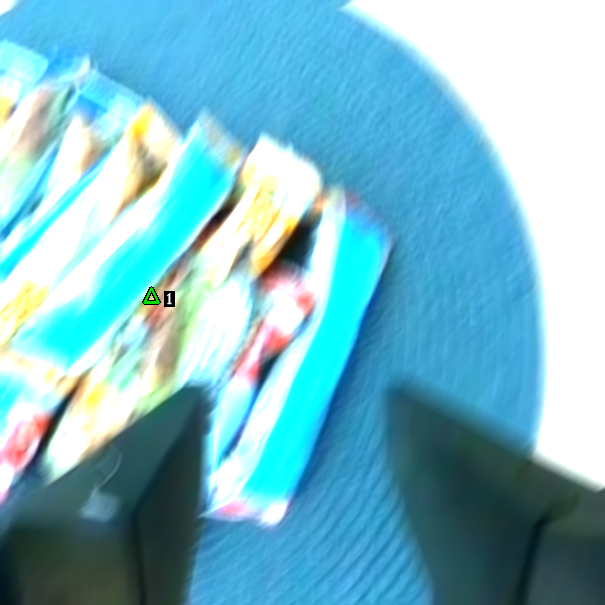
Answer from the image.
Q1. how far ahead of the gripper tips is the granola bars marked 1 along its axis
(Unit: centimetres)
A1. 12.4

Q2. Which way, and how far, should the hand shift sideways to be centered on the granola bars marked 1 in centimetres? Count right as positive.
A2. -5.1

